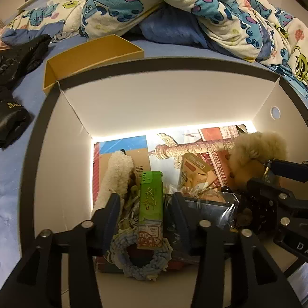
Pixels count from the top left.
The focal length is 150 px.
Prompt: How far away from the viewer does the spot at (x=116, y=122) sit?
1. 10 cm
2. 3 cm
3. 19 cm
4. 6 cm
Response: 3

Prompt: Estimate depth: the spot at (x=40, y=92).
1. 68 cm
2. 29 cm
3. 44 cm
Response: 2

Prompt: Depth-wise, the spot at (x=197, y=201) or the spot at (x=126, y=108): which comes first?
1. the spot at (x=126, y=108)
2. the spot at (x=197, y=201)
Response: 2

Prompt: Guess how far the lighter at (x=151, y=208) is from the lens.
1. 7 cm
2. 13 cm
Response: 2

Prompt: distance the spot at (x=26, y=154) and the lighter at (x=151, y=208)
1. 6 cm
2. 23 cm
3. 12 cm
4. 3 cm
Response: 3

